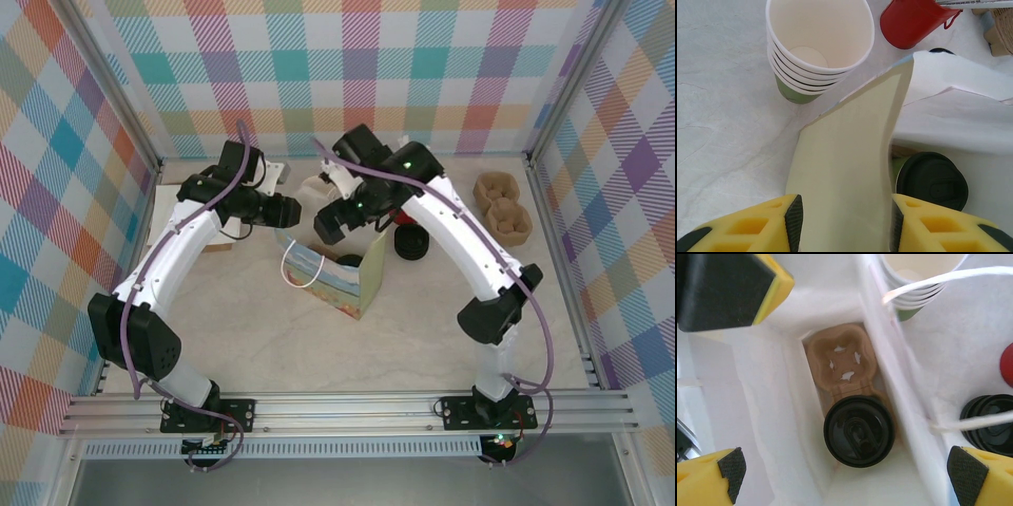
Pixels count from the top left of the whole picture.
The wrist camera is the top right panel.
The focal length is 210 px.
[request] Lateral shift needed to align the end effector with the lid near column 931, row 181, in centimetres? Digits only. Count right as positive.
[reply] 10.1
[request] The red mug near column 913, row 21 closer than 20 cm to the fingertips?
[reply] no
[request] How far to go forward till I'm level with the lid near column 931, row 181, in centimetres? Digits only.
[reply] 11.2
